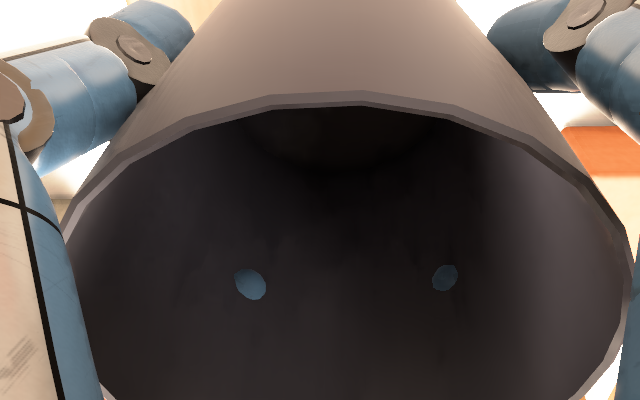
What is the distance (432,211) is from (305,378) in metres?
0.069

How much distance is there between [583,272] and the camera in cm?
9.8

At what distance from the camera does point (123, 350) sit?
0.110 meters

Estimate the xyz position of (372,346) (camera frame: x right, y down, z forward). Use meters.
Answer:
(0.015, 0.042, 0.147)

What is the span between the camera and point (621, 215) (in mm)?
312

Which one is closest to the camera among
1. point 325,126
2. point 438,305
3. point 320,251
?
point 438,305

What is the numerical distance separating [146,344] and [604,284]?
95 millimetres

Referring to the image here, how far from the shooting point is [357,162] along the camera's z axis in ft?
0.679

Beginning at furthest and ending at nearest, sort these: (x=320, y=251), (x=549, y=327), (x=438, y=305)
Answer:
(x=320, y=251) > (x=438, y=305) > (x=549, y=327)

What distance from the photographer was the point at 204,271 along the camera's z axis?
0.146 metres

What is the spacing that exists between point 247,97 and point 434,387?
9.8 centimetres

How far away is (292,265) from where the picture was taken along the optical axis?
0.169 m

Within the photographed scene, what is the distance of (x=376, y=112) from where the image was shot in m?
0.193

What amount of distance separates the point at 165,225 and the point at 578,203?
0.098 metres

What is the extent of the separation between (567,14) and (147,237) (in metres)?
0.103

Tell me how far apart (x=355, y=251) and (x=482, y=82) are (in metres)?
0.109

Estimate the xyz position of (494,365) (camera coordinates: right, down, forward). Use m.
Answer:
(0.041, 0.039, 0.122)

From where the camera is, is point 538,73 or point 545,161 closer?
point 545,161

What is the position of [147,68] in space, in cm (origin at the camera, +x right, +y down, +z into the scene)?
(-3.1, -2.3, 9.1)

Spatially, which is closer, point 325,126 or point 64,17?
point 325,126

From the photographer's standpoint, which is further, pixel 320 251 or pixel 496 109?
pixel 320 251

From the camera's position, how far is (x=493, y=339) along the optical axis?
12.6cm

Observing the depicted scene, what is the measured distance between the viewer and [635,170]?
0.976 feet
